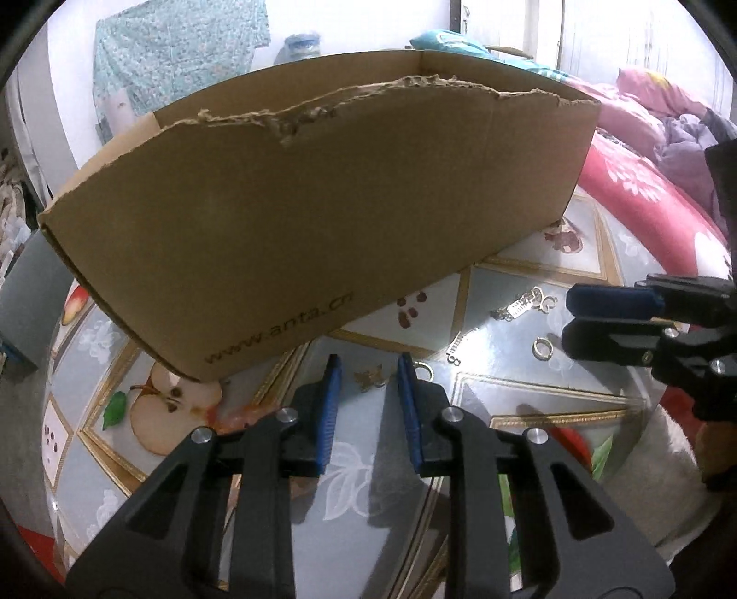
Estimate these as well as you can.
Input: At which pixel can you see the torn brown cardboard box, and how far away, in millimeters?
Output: (x=322, y=207), 87 mm
